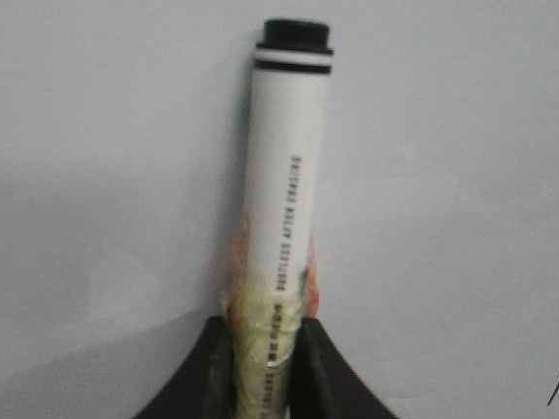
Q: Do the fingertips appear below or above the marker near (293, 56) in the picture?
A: Below.
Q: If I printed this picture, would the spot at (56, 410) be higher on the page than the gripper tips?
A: No.
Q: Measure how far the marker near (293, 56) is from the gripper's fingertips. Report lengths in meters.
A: About 0.068 meters.
